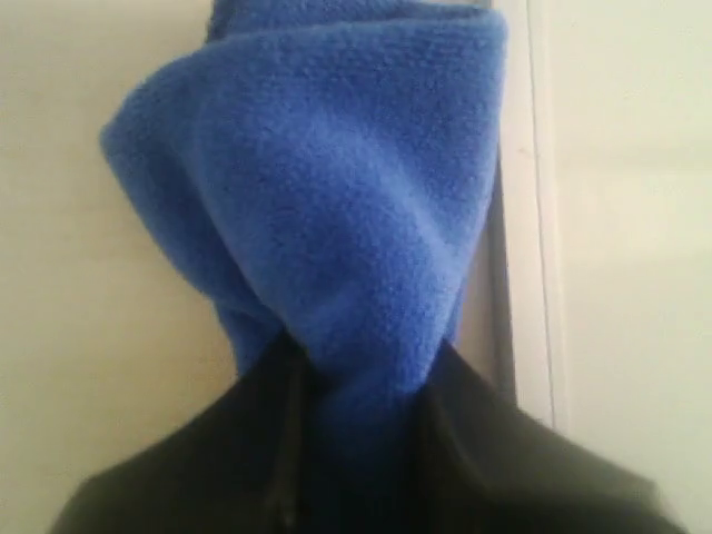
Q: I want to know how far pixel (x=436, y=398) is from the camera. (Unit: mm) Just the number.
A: 85
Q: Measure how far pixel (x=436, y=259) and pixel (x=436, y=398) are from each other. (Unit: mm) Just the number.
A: 25
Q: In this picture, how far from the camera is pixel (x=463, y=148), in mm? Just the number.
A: 97
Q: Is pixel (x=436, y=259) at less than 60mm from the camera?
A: no
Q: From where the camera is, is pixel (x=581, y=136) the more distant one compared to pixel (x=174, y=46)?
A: yes
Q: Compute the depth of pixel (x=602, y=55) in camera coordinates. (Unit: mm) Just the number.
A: 159
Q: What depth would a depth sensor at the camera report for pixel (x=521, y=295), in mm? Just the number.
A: 151
